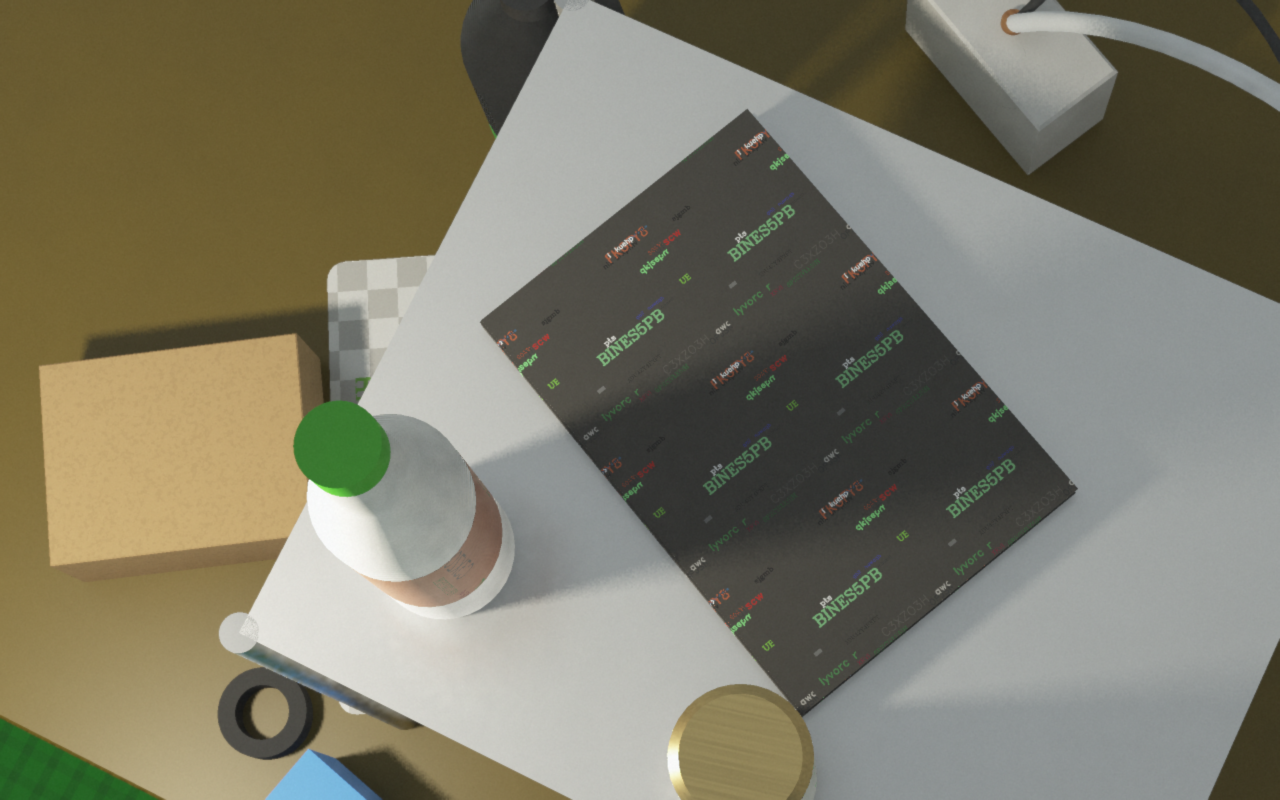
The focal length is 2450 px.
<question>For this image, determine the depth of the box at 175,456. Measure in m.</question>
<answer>1.42</answer>
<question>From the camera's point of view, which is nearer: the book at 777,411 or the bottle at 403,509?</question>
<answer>bottle</answer>
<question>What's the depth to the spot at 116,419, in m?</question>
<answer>1.43</answer>
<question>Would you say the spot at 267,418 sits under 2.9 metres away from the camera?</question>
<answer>Yes.</answer>
